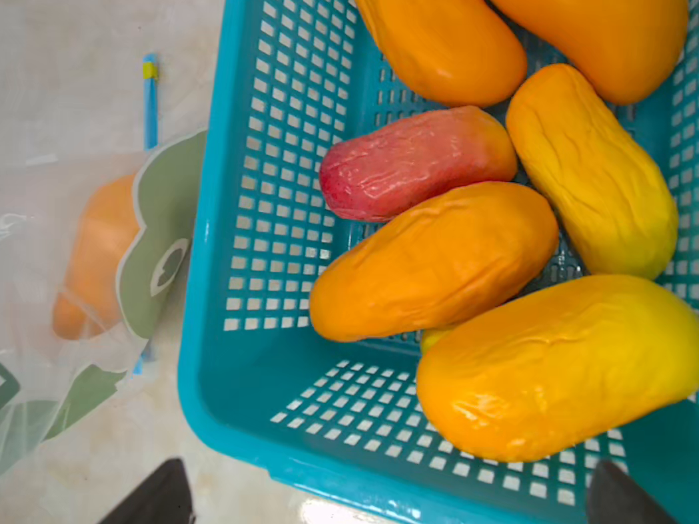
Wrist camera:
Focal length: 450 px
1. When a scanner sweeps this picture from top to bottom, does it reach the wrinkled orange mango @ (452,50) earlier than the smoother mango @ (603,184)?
Yes.
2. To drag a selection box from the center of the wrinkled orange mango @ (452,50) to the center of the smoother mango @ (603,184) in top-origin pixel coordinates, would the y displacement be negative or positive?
Positive.
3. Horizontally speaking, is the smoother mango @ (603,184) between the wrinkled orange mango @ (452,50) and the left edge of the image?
No.
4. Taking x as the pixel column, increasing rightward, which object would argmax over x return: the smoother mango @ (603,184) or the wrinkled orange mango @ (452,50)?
The smoother mango.
